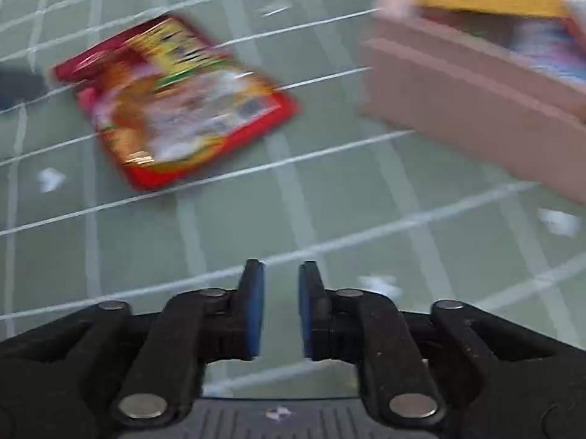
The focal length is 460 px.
Q: Reply with right or left: which side of the pink box at pixel (x=548, y=117) is the red snack packet on in the image?
A: Left.
Q: Would you say the red snack packet is wider than 57 mm?
A: Yes.
